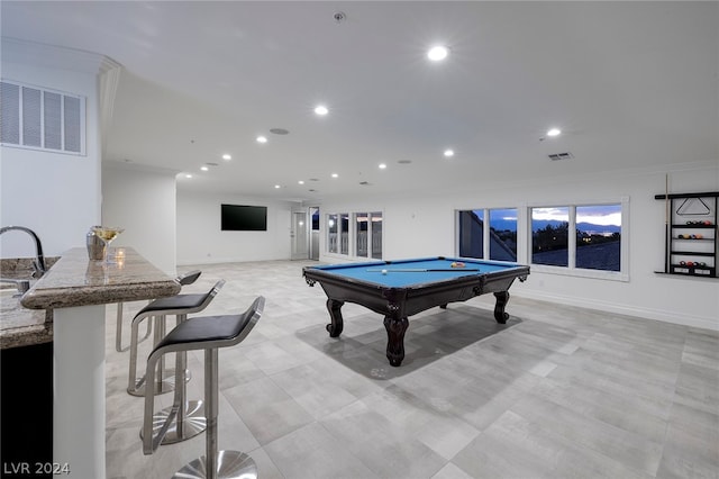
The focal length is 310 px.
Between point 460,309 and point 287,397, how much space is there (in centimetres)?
335

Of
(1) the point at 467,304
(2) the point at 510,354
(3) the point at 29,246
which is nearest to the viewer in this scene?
(3) the point at 29,246

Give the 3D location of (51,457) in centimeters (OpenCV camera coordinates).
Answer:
(-96, 68, 96)

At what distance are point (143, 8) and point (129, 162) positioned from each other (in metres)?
5.27

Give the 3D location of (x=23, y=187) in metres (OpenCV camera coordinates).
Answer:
(-2.37, -0.37, 2.18)

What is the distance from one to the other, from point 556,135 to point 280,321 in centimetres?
410

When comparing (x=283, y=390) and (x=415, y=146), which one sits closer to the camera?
(x=283, y=390)

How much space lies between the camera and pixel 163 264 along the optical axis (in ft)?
22.4

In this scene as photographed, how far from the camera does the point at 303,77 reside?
7.87ft

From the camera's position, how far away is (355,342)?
11.4 feet

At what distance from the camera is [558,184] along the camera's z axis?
5.74 meters

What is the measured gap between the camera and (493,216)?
22.8 ft

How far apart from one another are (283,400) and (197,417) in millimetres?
571

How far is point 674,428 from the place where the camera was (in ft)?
6.73

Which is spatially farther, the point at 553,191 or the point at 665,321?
the point at 553,191

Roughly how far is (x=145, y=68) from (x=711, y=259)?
6959 millimetres

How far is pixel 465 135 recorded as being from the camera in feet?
12.1

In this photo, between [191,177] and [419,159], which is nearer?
[419,159]

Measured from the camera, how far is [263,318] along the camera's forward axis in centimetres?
425

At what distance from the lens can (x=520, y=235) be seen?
6.25m

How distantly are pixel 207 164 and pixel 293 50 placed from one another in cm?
451

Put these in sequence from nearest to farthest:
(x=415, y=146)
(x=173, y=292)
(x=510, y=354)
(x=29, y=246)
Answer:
(x=173, y=292) < (x=29, y=246) < (x=510, y=354) < (x=415, y=146)

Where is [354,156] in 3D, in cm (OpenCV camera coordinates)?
(-8, -130, 487)
